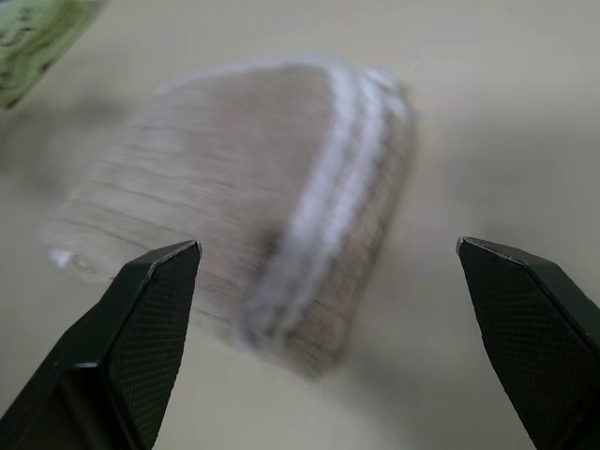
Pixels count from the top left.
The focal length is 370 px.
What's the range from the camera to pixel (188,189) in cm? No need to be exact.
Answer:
15 cm
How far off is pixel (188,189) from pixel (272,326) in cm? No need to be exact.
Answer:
7 cm
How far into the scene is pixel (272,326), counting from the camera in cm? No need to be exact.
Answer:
12 cm
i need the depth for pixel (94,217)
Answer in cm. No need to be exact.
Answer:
17 cm
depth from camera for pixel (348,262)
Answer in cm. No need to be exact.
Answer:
13 cm
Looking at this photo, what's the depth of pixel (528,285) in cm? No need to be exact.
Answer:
7 cm
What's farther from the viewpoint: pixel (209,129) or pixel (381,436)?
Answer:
pixel (209,129)
